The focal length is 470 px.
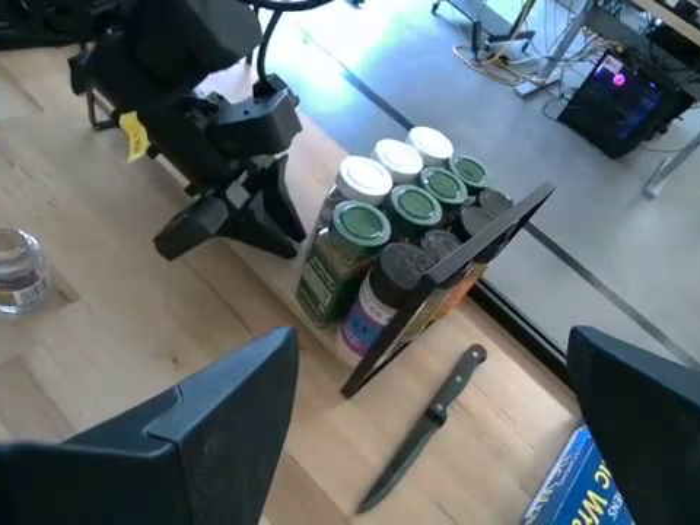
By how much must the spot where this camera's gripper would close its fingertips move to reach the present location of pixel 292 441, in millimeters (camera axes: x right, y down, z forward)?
(-66, 125, 275)

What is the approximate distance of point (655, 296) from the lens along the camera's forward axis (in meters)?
2.032

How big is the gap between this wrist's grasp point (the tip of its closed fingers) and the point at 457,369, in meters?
0.377

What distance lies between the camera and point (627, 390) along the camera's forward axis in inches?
3.10

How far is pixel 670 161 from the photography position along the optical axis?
9.074ft

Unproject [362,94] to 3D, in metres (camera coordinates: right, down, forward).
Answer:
(0.067, -0.845, 2.373)

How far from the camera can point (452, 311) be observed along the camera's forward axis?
1.707ft

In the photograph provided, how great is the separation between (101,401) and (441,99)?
253.4 cm

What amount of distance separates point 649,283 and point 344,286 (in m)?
2.227

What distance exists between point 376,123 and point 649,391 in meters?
2.272

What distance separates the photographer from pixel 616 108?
2.711 meters

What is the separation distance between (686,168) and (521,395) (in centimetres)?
346.2

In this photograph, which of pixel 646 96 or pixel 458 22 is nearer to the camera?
pixel 646 96

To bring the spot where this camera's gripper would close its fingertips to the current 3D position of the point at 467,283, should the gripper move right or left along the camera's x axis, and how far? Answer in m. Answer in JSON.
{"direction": "right", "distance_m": 0.084}

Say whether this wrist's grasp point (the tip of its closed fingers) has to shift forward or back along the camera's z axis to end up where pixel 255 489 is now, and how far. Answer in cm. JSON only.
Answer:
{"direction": "back", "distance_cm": 2.4}

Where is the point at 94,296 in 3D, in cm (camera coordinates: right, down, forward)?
(-21.3, 2.9, 41.2)

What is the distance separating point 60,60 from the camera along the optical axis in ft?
1.913

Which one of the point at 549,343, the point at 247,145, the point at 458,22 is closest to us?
the point at 247,145

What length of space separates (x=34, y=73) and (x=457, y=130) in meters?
2.143

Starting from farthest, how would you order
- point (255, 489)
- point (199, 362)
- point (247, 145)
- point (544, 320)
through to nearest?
point (544, 320) → point (199, 362) → point (247, 145) → point (255, 489)

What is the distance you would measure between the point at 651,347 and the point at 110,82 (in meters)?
2.058

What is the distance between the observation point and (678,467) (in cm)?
6.7

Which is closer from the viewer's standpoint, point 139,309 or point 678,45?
point 139,309

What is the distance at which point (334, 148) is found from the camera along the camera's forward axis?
1.866 feet

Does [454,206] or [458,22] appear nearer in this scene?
[454,206]

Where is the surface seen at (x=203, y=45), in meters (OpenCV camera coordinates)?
(-0.092, -0.137, 0.307)

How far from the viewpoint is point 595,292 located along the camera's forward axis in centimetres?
192.3
